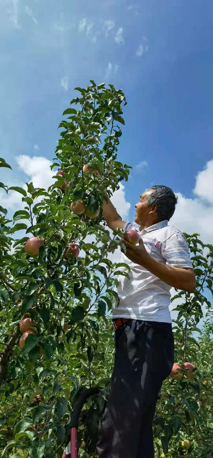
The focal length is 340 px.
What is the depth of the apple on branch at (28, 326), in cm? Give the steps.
Endpoints: (19, 325), (36, 325)
Real span: about 8.6 cm
Span in the image = 36 - 19 = 17 px
Depth = focal length * real span / span in the image = 340 * 8.6 / 17 = 172.0 cm
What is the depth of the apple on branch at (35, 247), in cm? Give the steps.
Endpoints: (38, 237), (29, 256)
Real span: about 10.6 cm
Span in the image = sqrt((38 - 29)^2 + (256 - 237)^2) = 21 px
Depth = focal length * real span / span in the image = 340 * 10.6 / 21 = 171.6 cm
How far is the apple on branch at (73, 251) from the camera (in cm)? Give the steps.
Endpoints: (71, 243), (68, 256)
Real span: about 7.5 cm
Span in the image = sqrt((71 - 68)^2 + (256 - 243)^2) = 13 px
Depth = focal length * real span / span in the image = 340 * 7.5 / 13 = 196.2 cm
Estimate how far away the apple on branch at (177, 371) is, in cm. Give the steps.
Endpoints: (176, 363), (176, 379)
Real span: about 11.3 cm
Span in the image = 379 - 363 = 16 px
Depth = focal length * real span / span in the image = 340 * 11.3 / 16 = 240.1 cm
